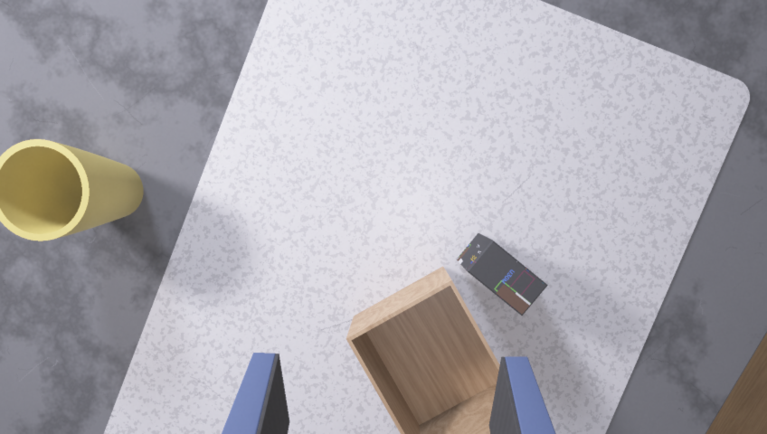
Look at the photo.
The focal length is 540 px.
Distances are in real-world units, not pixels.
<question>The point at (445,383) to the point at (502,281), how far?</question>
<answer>Around 92 millimetres.</answer>
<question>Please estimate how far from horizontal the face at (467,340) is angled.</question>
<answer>Around 0 deg.</answer>
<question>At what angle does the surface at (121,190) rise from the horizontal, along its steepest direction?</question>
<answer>Around 84 deg.</answer>
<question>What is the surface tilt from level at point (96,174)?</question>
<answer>Around 85 deg.</answer>
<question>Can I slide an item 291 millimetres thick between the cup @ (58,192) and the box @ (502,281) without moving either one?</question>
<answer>Nope.</answer>
